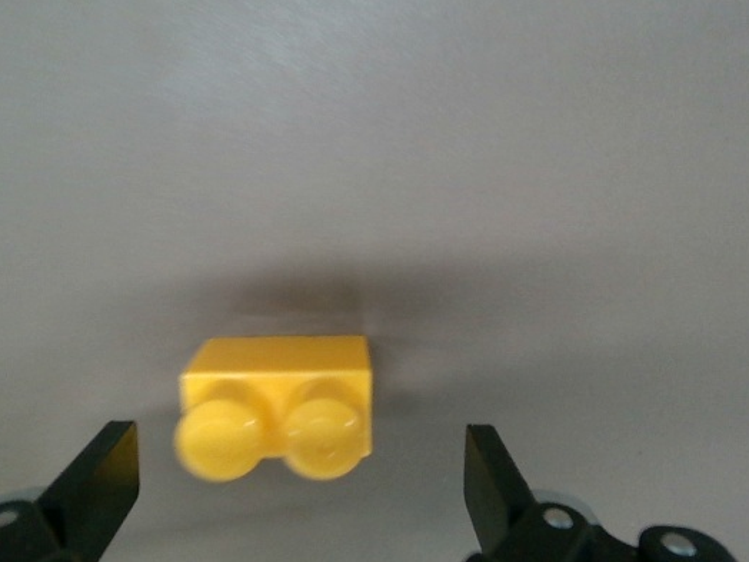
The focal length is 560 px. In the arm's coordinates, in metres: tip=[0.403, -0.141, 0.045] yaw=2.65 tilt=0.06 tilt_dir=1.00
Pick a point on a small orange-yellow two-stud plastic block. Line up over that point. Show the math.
Small orange-yellow two-stud plastic block: pixel (263, 398)
Going straight down, the gripper lands at: (305, 423)
Error right in the image ≈ -0.015 m
Error up in the image ≈ 0.002 m
Image right, in the arm's axes = (cos(yaw), sin(yaw)) = (cos(2.65), sin(2.65)) = (-0.882, 0.472)
Image up, in the arm's axes = (-sin(yaw), cos(yaw)) = (-0.472, -0.882)
Move = error right · image right + error up · image up = -0.015 · (-0.882, 0.472) + 0.002 · (-0.472, -0.882) = (0.012, -0.009) m
New position = tip + move = (0.403, -0.141) + (0.012, -0.009) = (0.415, -0.150) m
Distance to move = √(0.012² + (-0.009)²) = 0.015 m
Lined up before the move (within 0.02 m)? 0.015 < 0.02, so yes
